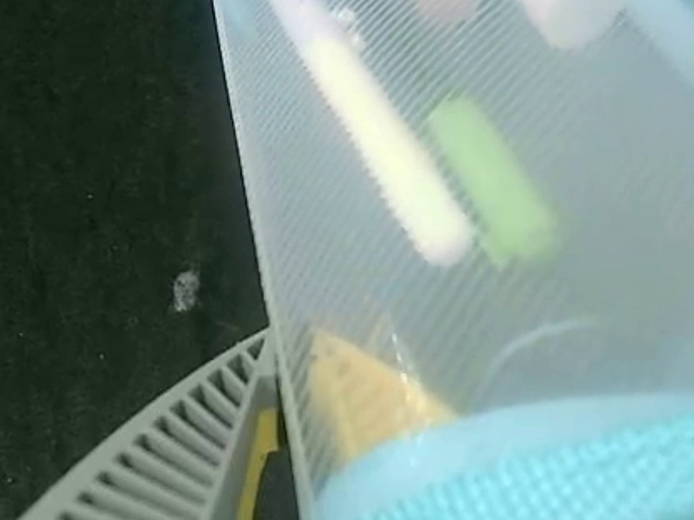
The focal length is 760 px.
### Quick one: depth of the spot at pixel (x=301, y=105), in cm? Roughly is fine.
18

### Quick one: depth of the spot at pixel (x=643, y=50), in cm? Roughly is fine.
18

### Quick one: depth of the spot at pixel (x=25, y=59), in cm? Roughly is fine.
22

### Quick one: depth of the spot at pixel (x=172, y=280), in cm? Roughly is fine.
22

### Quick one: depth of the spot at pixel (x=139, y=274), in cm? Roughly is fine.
22

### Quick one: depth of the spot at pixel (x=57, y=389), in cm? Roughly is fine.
22

